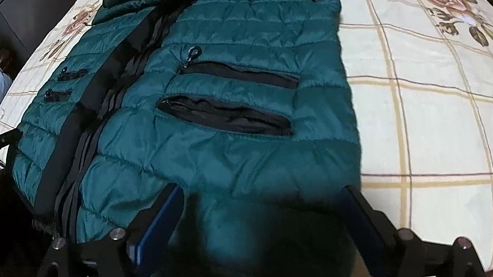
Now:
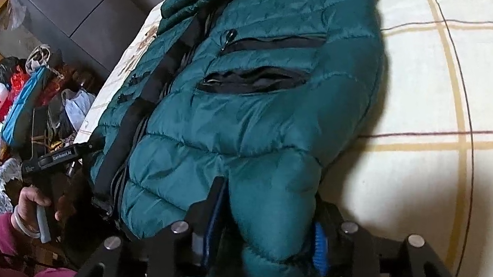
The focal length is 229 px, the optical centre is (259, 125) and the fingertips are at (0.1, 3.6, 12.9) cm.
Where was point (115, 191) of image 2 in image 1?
[65, 216]
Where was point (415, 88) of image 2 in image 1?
[369, 137]
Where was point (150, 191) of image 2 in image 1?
[115, 223]
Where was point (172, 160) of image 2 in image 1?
[138, 190]
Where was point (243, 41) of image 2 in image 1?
[213, 65]
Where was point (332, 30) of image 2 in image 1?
[306, 73]
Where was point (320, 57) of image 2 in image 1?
[300, 104]
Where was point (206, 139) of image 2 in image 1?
[184, 176]
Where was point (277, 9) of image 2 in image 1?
[246, 34]
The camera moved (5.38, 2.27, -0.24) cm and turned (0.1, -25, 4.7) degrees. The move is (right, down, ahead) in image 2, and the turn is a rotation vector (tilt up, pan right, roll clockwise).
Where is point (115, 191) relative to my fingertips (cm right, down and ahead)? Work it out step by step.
Match in image 1: (65, 216)
Lens distortion: too large to triangulate
Depth by eye: about 19.5 cm
Right of the camera: about -14.8 cm
Down from the camera: about 6.8 cm
From the fingertips = (right, down, depth) - fingertips = (-14.8, 6.8, 19.5) - (0.1, 3.6, 12.9) = (-14.9, 3.2, 6.6) cm
Between the fingers? no
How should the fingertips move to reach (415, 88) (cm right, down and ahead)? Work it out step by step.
Match in image 1: (369, 137)
Lens distortion: too large to triangulate
Depth by eye: about 11.7 cm
Right of the camera: about 9.7 cm
Down from the camera: about -2.3 cm
From the fingertips = (right, down, depth) - fingertips = (9.7, -2.3, 11.7) - (0.1, 3.6, 12.9) = (9.6, -5.9, -1.2) cm
Between the fingers? no
